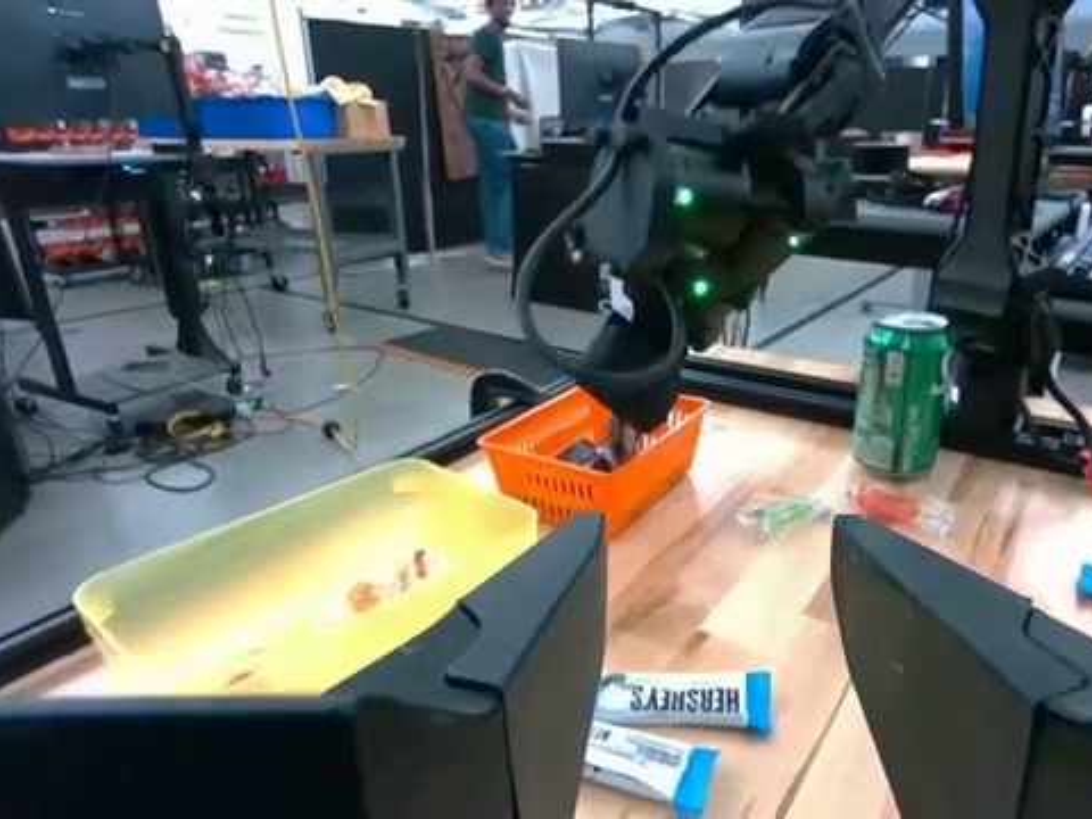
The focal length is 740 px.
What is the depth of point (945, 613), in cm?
7.4
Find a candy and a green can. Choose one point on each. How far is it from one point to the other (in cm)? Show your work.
Candy: at (722, 701), depth ≈ 33.9 cm
Green can: at (908, 340), depth ≈ 53.5 cm
Gap in the image plane ≈ 24.2 cm
Depth gap = 53.5 - 33.9 = 19.6 cm
Straight-line distance = √(gap in the image plane² + depth gap²) = √(24.2² + 19.6²) = 31.1 cm
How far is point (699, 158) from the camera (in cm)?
35.3
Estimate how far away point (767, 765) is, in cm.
32.0
